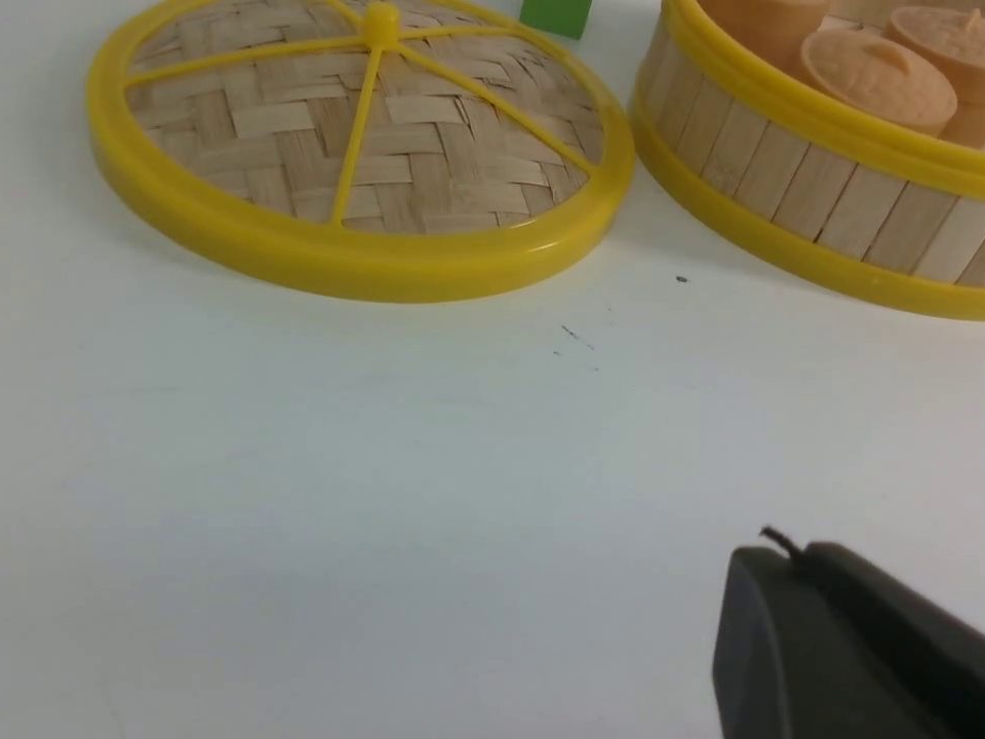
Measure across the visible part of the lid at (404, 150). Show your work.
True size ≈ 21.1 cm
Edges: (94, 150), (634, 150)
Size in pixels = 634 − 94 = 540 px
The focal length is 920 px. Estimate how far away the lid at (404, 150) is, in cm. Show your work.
Distance = focal length × true size / size in pixels = 920 × 21.1 / 540 = 35.9 cm
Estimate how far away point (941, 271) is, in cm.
35.2
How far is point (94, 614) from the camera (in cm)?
22.0
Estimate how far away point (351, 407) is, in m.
0.280
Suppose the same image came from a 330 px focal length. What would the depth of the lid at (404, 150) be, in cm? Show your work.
Distance = focal length × true size / size in pixels = 330 × 21.1 / 540 = 12.9 cm
